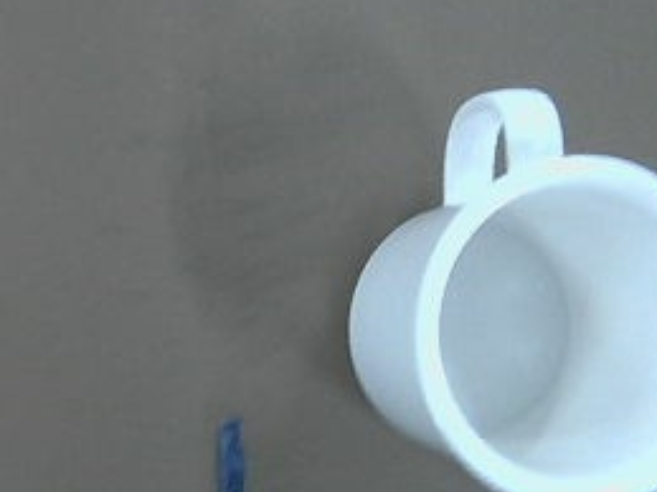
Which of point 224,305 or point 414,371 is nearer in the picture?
point 414,371

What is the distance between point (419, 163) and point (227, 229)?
59 mm

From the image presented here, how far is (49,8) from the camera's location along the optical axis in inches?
12.38

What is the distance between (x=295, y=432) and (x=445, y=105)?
0.102 meters

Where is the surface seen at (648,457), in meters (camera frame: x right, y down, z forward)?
(0.074, 0.050, 0.287)

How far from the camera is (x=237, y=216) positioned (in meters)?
0.325

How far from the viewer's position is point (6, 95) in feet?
1.015

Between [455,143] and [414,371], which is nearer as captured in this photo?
[414,371]

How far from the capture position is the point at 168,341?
0.317m

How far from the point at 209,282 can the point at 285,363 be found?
0.031 metres

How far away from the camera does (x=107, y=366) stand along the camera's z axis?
0.312 m

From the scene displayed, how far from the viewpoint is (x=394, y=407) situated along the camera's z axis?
305 mm

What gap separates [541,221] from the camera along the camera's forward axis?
0.321 meters

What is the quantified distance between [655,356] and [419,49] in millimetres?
107

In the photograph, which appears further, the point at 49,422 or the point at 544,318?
the point at 544,318

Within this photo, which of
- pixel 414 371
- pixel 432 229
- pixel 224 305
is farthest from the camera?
pixel 224 305

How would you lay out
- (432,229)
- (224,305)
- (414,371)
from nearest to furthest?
1. (414,371)
2. (432,229)
3. (224,305)

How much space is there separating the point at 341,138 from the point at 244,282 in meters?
0.049

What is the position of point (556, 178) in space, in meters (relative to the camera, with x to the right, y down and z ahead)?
(0.052, -0.015, 0.280)

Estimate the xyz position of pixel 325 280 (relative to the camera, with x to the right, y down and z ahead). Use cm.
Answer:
(-0.1, 1.0, 33.1)

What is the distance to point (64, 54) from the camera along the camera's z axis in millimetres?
315

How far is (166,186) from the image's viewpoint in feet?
1.051
